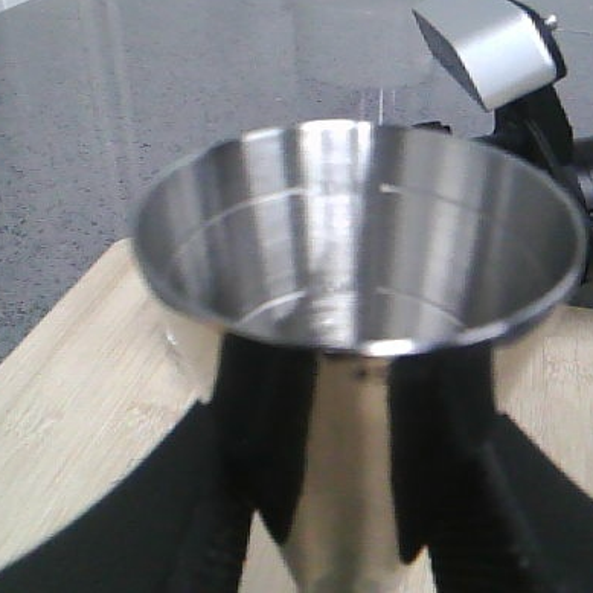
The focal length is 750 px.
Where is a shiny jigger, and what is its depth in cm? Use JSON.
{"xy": [354, 264], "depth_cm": 10.8}
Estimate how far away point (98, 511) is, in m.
0.073
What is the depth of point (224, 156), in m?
0.095
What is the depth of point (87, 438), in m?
0.252
